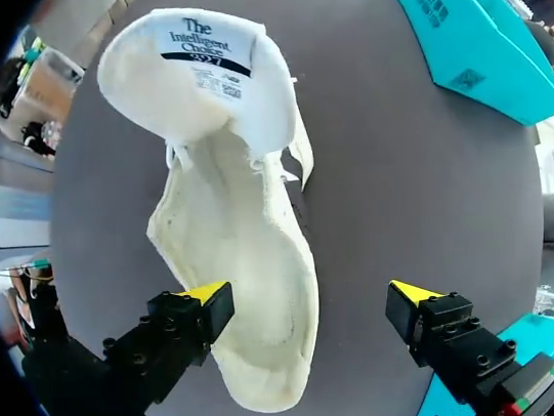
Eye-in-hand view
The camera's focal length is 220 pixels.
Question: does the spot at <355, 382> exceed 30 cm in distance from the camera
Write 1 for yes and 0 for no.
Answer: 0

